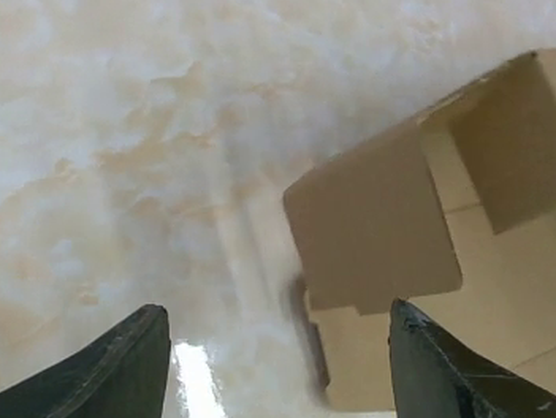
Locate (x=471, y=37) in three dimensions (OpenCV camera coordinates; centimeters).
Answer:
(12.2, -10.8, 39.7)

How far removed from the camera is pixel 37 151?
0.785 feet

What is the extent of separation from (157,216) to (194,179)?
0.02m

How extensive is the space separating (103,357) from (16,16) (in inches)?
7.57

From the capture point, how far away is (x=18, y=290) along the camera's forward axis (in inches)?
8.76

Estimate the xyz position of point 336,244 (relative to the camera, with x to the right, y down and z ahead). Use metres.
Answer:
(0.022, 0.013, 0.231)

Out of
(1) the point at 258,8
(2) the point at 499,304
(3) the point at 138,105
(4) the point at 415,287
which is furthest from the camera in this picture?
(2) the point at 499,304

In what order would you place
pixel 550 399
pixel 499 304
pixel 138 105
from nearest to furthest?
pixel 550 399
pixel 138 105
pixel 499 304

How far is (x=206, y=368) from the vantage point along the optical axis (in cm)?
25.1

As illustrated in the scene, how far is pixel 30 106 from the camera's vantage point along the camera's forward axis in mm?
243

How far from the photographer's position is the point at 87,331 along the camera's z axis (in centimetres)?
23.1

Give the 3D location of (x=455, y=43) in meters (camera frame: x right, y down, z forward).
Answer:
(0.109, -0.102, 0.387)

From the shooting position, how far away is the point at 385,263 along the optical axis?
0.22 metres

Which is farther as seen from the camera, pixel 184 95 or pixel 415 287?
pixel 184 95

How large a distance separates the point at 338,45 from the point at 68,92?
149mm

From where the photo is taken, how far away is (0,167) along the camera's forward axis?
9.10 inches

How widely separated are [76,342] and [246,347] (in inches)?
2.80

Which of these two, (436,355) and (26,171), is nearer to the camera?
(436,355)

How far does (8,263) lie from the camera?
0.22 m

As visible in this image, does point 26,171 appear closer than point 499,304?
Yes

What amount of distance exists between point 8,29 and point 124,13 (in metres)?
0.05

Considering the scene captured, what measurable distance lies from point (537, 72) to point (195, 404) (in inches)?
6.86

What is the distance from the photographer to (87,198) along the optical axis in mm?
245
